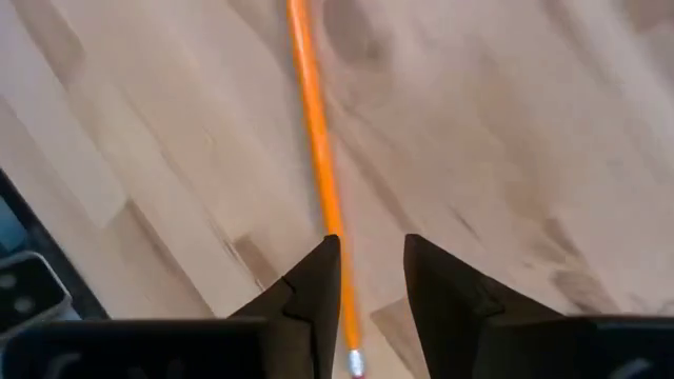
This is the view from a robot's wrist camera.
**how much do we translate the arm in the plane normal to the approach direction to target the pencil at (319, 180)**
Left 0.021 m, up 0.009 m.

**How far should the end effector advance along its axis to be level with the pencil at (319, 180)?**
0.040 m.

